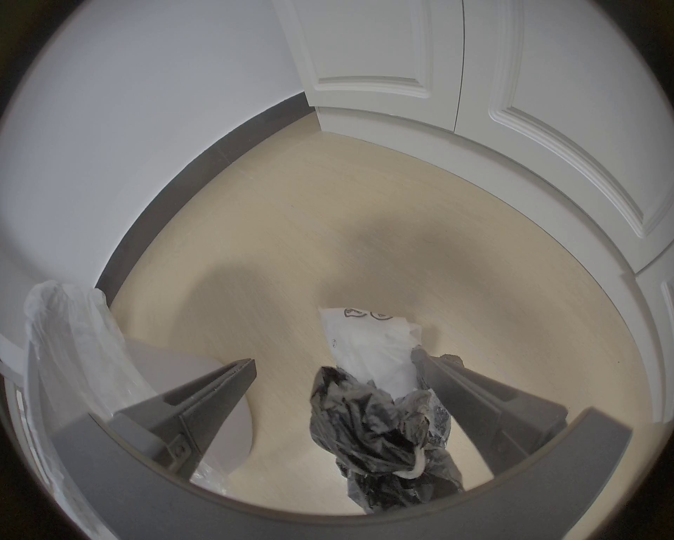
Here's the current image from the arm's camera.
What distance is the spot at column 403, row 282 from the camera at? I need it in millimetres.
231mm
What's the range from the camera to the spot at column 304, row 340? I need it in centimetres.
22.5cm
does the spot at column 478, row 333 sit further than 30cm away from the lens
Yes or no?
no
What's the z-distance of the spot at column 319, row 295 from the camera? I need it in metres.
0.248m
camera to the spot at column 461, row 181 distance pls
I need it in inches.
11.2in
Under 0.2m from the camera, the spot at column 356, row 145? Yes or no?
no
